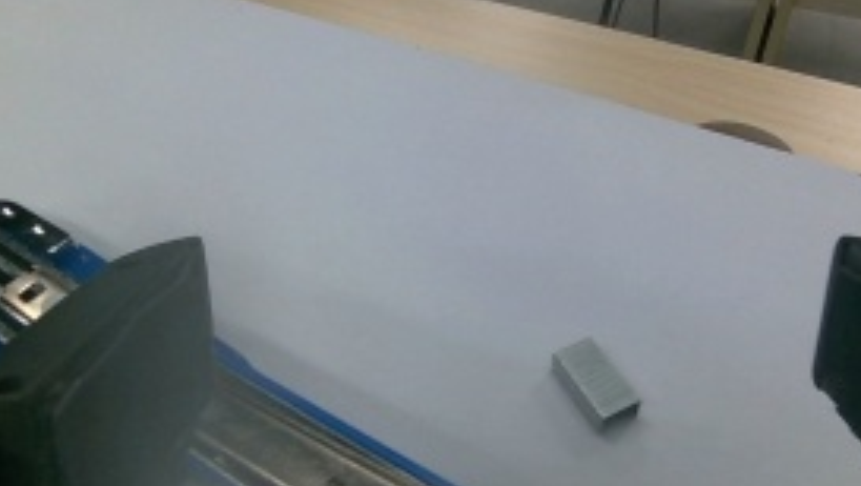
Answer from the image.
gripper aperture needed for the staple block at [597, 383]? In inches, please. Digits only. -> 0.6
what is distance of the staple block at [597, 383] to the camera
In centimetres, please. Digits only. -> 18.3
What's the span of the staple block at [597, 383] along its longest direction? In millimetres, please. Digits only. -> 24
